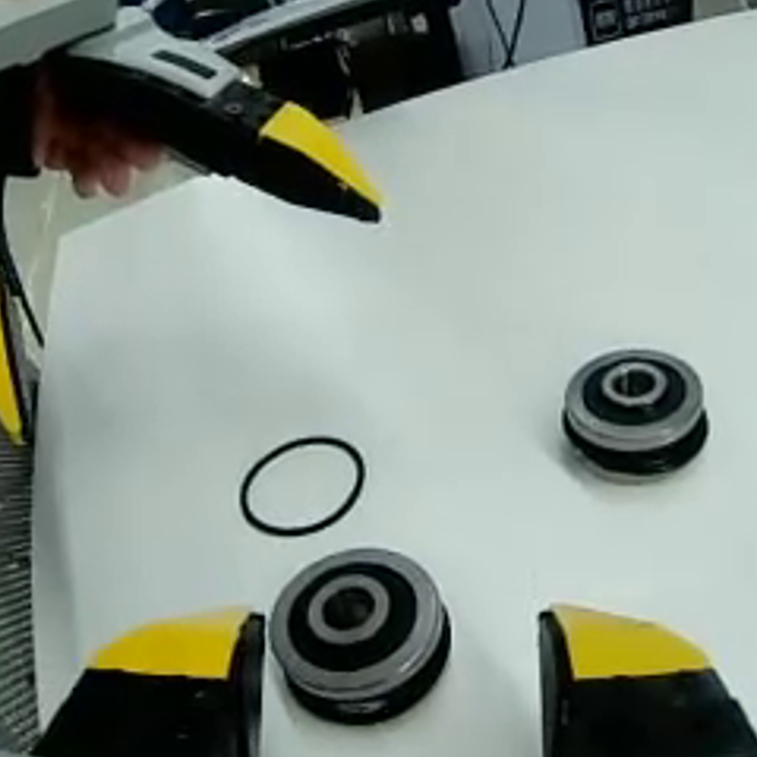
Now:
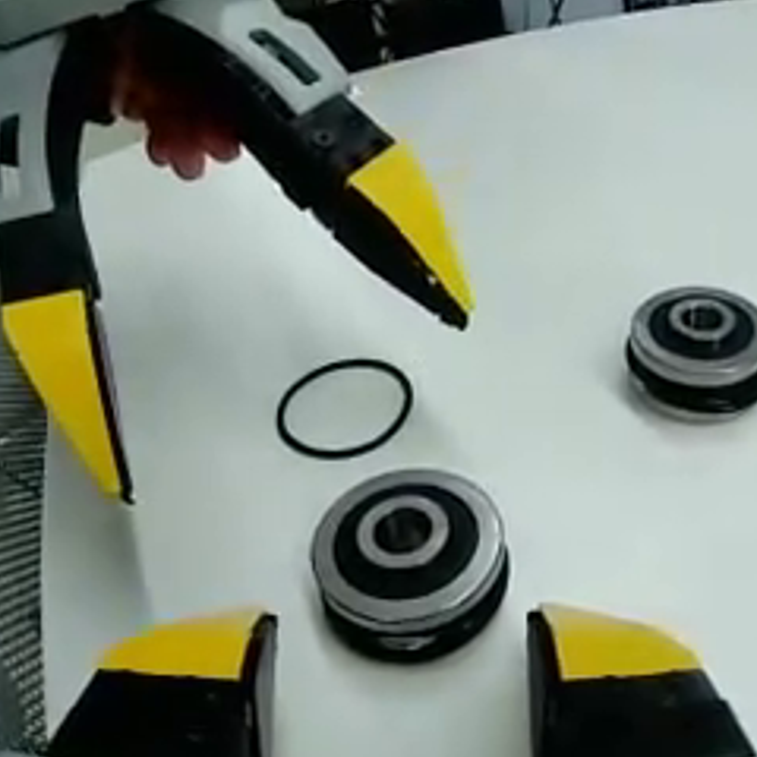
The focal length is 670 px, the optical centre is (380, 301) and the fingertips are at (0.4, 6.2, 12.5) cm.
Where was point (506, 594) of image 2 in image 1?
[448, 659]
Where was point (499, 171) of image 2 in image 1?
[447, 227]
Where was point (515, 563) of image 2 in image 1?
[456, 631]
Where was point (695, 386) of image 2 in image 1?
[630, 451]
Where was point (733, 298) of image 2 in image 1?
[664, 358]
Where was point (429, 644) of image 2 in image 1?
[381, 707]
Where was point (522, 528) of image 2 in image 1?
[466, 594]
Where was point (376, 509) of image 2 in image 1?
[325, 589]
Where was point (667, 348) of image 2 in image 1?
[600, 417]
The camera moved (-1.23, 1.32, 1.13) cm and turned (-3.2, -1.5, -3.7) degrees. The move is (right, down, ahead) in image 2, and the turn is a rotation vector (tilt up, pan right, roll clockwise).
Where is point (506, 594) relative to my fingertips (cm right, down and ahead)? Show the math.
Same point in image 1: (448, 659)
Lens distortion: noticeable, but triangulation still works here
Corrected for the turn = (448, 659) rotated by (3.2, 1.5, 3.7) degrees = (442, 617)
Shift in x = 442 − 506 = -64 px
Pixels from centre = 442 − 380 = 62 px
Depth = (focal length × move right − pixels from centre × move ahead) / shift = (670 × (-1.23) − 62 × 1.13) / (-64) = (-824.1 − 70.06) / (-64) = -894.16 / (-64) = 14.0 cm
Right of the camera ≈ 2.9 cm
Down from the camera ≈ 6.7 cm
From the fingertips = (right, down, depth) − fingertips = (2.9, 6.7, 14.0) − (0.4, 6.2, 12.5) = (2.5, 0.5, 1.5) cm
If I closed now, would that point be between the fingertips? maybe
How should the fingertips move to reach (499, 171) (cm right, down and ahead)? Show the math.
Same point in image 1: (447, 227)
Lens distortion: too large to triangulate
Depth by eye ≈ 33.5 cm
Right of the camera ≈ 6.1 cm
Down from the camera ≈ -6.7 cm
From the fingertips = (right, down, depth) − fingertips = (6.1, -6.7, 33.5) − (0.4, 6.2, 12.5) = (5.7, -12.9, 21.0) cm
If I closed now, would that point be between the fingertips? no
